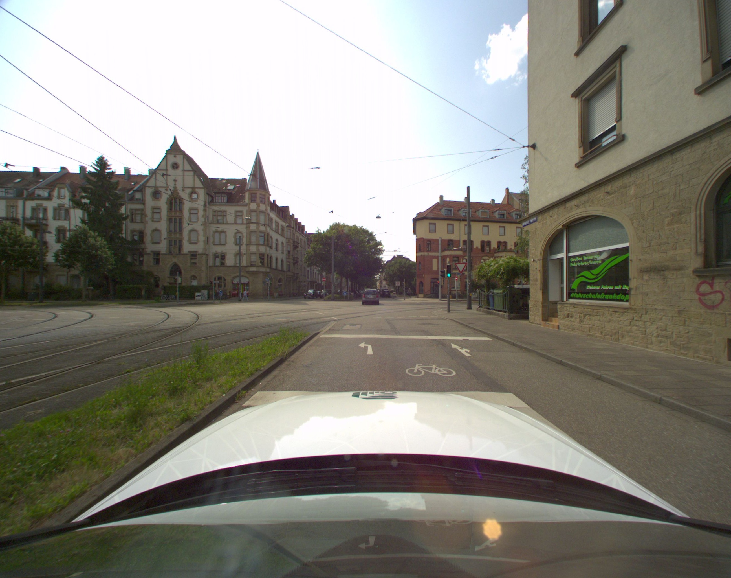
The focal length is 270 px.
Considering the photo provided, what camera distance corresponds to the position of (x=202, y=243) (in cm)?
4428

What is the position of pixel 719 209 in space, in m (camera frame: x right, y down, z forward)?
(6.91, -1.52, 5.42)

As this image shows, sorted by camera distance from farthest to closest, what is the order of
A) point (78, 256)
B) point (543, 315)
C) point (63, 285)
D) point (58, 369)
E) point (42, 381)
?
point (63, 285)
point (78, 256)
point (543, 315)
point (58, 369)
point (42, 381)

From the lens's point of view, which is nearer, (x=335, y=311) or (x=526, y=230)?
(x=526, y=230)

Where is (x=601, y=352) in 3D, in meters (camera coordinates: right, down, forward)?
(5.36, 1.49, 6.34)

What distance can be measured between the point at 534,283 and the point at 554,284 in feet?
2.46

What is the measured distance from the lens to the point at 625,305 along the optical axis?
7.23m

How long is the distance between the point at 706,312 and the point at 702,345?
0.66 m

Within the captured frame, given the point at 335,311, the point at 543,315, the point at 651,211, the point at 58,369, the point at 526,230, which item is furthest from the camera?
the point at 335,311

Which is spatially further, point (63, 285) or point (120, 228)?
point (63, 285)

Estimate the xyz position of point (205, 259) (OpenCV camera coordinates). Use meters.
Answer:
(-27.00, -4.51, 44.70)

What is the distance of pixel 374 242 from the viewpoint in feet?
220

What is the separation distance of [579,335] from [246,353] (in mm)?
9508

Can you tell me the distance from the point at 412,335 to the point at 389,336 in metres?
0.79

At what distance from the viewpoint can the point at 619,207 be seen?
7346 millimetres

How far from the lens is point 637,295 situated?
6858 mm

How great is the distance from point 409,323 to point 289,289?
174ft

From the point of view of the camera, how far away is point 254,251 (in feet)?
149

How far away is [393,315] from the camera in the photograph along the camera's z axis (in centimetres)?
1585

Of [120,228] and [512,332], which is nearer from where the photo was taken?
[512,332]

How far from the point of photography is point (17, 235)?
99.5ft

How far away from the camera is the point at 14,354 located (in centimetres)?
647

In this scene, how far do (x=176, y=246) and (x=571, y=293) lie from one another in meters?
52.1
